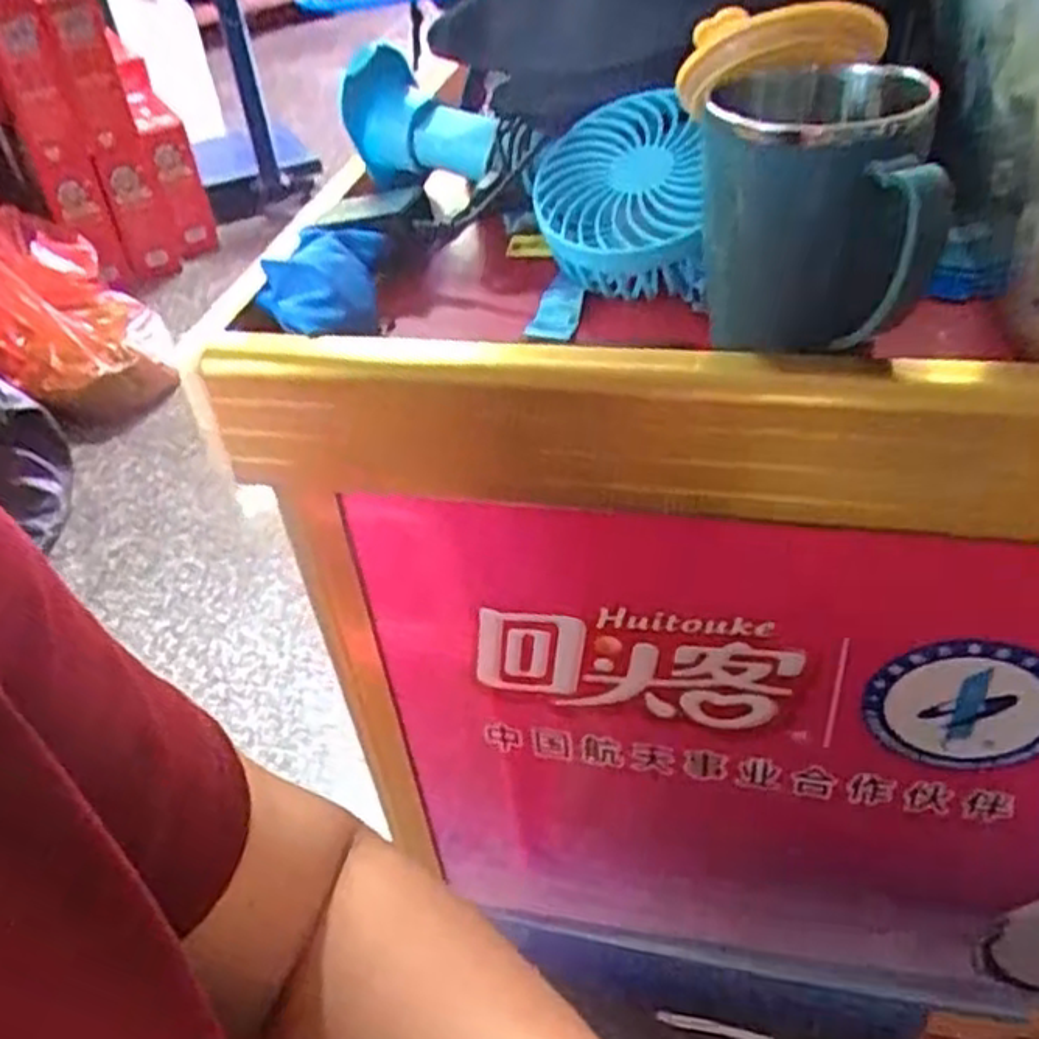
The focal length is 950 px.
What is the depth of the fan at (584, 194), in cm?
47.4
